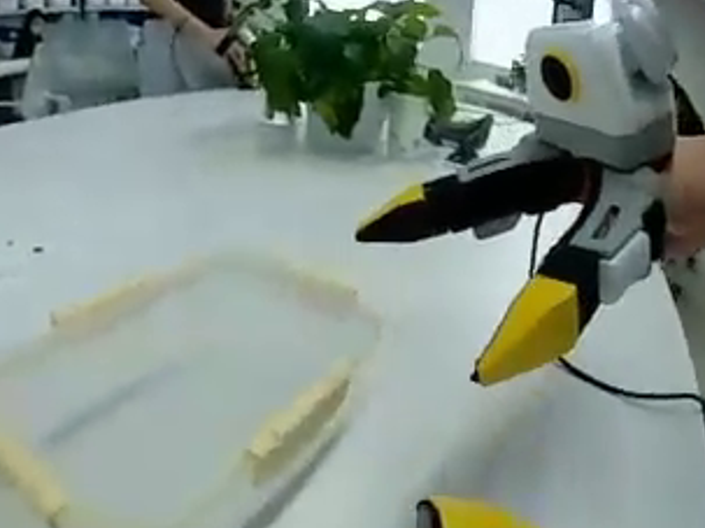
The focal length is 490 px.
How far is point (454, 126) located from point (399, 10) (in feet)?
1.051

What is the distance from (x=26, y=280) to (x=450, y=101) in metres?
0.714

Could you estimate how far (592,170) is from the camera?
240 millimetres

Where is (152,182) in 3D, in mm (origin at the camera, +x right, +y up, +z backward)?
(-243, 103, -568)

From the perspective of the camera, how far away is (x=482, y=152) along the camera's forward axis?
3.351 ft

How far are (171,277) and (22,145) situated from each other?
66.1cm

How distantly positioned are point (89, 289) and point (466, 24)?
5.952 m

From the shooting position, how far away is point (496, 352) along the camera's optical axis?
17.1 cm

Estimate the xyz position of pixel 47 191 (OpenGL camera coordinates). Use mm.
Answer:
(-354, 89, -498)

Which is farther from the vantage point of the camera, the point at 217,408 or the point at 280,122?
the point at 280,122

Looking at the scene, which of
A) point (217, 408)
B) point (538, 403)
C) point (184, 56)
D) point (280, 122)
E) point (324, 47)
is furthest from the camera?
point (184, 56)

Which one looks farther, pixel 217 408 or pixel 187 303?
pixel 187 303

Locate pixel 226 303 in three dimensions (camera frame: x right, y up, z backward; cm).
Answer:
(-9.2, -2.9, -35.5)

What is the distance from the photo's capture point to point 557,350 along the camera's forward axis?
18.1cm

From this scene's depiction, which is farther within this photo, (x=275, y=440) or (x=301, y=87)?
(x=301, y=87)

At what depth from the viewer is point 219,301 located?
1.167 ft

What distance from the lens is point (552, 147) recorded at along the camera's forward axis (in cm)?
27.1

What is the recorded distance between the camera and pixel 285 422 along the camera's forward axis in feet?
0.539

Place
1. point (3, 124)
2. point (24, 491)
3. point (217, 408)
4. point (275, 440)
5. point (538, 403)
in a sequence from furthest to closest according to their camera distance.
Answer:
point (3, 124), point (538, 403), point (217, 408), point (275, 440), point (24, 491)

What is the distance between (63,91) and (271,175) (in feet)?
6.543

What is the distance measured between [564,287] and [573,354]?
0.237 meters

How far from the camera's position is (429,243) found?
526 mm

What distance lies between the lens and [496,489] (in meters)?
0.241
